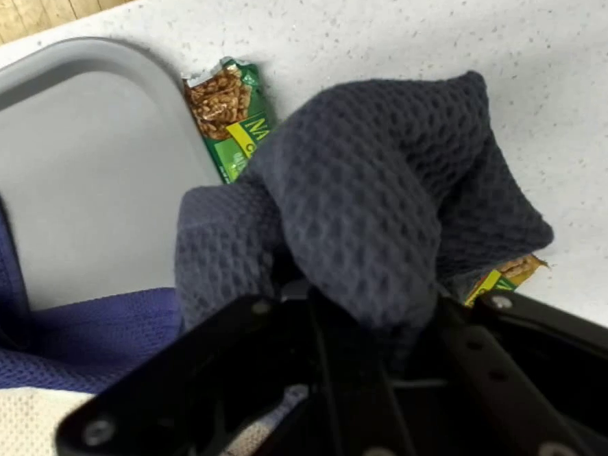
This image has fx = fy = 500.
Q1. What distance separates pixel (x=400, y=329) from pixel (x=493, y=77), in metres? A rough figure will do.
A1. 0.25

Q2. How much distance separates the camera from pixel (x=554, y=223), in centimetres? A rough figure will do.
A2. 37

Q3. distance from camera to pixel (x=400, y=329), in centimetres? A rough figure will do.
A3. 12

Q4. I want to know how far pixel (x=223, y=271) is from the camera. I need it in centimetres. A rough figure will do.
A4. 14

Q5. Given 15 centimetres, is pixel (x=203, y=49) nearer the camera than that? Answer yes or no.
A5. no

